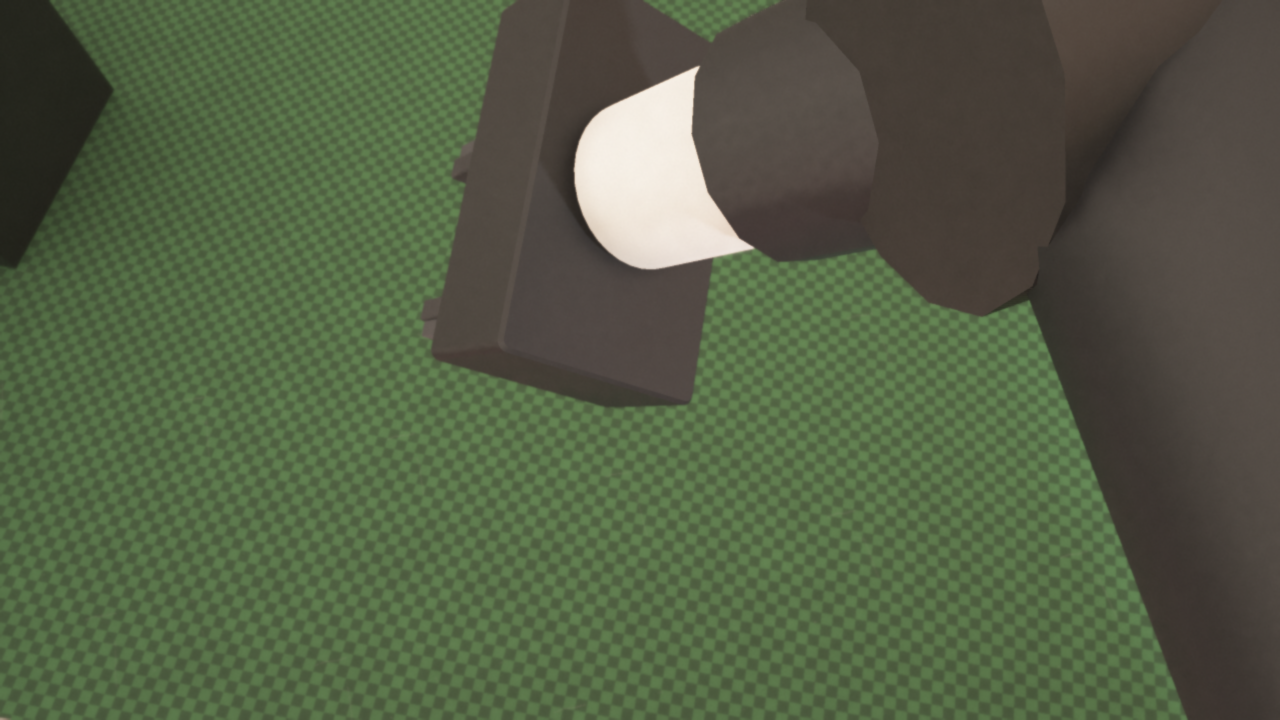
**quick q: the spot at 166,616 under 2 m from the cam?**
yes

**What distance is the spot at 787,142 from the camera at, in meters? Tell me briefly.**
0.16 m or so.

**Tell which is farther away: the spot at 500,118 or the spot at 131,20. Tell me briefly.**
The farther one is the spot at 131,20.

